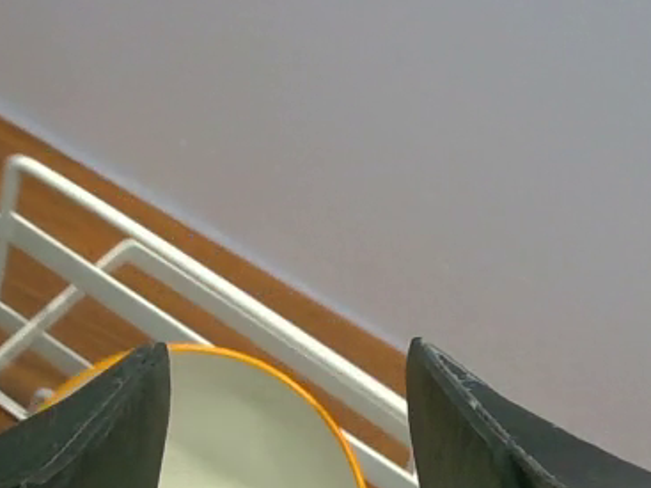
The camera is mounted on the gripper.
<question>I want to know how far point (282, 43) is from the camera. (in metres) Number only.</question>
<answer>0.361</answer>
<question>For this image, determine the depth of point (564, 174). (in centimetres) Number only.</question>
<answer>35.6</answer>
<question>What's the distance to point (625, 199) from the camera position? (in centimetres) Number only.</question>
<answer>35.3</answer>
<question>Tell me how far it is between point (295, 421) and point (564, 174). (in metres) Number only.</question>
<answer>0.212</answer>
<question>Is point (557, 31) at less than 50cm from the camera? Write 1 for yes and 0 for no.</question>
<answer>1</answer>
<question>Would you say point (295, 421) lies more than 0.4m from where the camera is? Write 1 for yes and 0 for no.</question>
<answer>0</answer>
